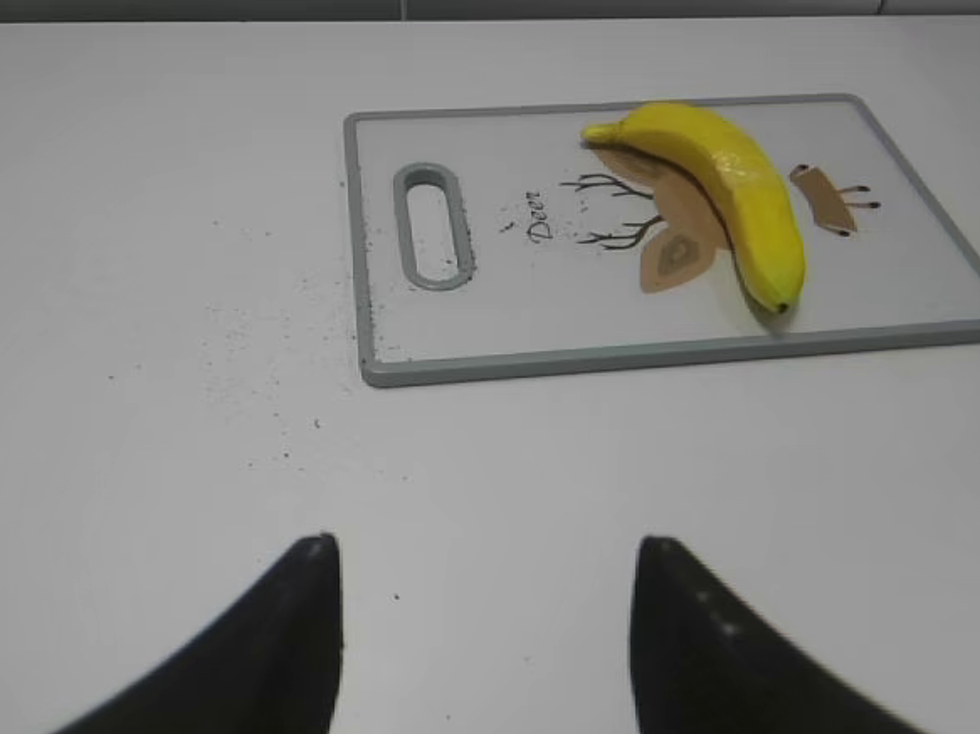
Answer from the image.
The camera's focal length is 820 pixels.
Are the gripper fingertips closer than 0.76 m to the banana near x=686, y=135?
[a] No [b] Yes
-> [b]
